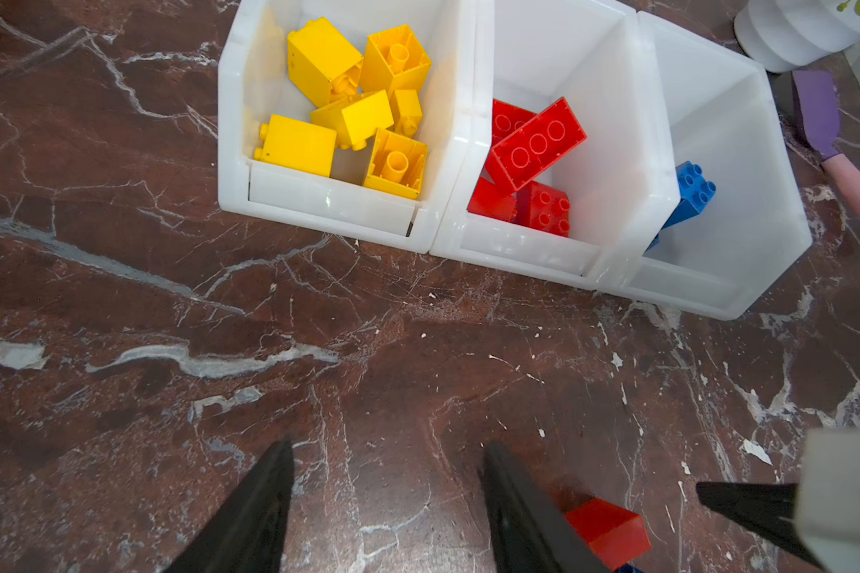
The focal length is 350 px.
### Is the blue lego seen at [697, 190] sitting left or right of the yellow brick seen at [397, 160] in the photo? Answer in JSON.
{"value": "right"}

### Imagine someone sliding the yellow lego seen at [322, 56] over to the blue lego seen at [697, 190]. Right or left, in the image? Answer in JSON.
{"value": "right"}

### quick one: in the image, would the yellow lego seen at [322, 56] go down or up to get to the blue lego seen at [697, 190]? Answer in JSON.
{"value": "down"}

### Image-space vertical direction needed to move the yellow lego seen at [322, 56] onto the yellow brick seen at [397, 160]: up or down? Answer in JSON.
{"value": "down"}

